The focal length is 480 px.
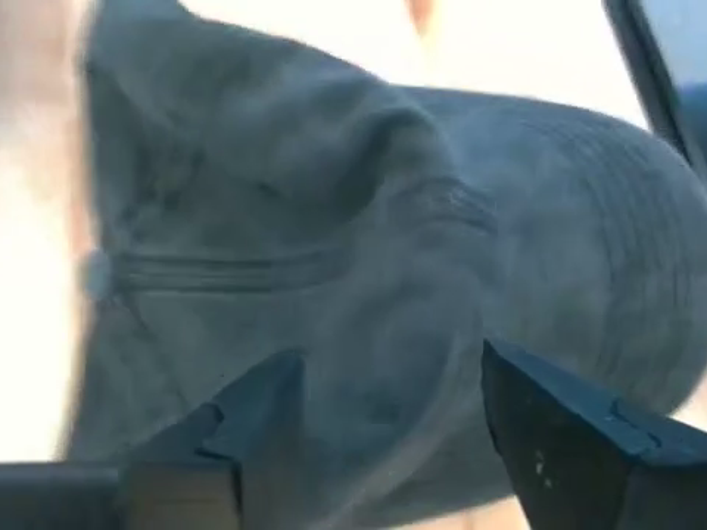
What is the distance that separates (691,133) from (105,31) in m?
0.222

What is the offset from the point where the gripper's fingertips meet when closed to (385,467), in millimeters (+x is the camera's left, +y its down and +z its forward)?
(1, 24, -7)

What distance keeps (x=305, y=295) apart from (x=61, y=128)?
0.114m

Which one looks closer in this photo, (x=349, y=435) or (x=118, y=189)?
(x=349, y=435)

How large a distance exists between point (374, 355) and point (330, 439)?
0.070ft

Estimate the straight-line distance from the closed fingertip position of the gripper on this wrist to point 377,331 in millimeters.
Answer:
7

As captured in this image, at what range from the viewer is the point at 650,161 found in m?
0.146

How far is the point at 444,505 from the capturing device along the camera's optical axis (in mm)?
140

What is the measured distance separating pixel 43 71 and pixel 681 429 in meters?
0.223

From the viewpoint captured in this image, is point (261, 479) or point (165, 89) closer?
point (261, 479)

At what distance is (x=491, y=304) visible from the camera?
117mm

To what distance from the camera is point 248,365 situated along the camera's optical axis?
145mm

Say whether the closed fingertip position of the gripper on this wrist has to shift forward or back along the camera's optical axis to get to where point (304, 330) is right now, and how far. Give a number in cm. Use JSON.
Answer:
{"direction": "forward", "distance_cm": 3.6}

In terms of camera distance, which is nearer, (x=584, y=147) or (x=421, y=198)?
(x=421, y=198)

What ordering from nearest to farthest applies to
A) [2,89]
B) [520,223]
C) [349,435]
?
[349,435] → [520,223] → [2,89]

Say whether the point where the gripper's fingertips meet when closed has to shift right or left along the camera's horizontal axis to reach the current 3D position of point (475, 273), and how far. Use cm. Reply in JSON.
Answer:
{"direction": "right", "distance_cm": 2.0}

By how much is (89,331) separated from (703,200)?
193mm

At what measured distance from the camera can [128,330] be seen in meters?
0.146

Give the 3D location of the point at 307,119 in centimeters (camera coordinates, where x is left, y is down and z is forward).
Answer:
(1.3, -4.0, 13.2)

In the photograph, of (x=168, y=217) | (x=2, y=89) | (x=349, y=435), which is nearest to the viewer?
(x=349, y=435)

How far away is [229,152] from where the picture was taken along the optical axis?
14.3cm

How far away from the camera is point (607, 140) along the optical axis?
0.489 feet

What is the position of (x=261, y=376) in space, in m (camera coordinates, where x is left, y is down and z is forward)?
(0.016, 0.020, 0.084)

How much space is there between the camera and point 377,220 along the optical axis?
12.6 centimetres

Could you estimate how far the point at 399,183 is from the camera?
0.401 ft

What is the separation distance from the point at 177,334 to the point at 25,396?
5.5cm

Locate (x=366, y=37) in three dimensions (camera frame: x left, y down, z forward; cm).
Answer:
(-0.5, -9.4, 19.8)
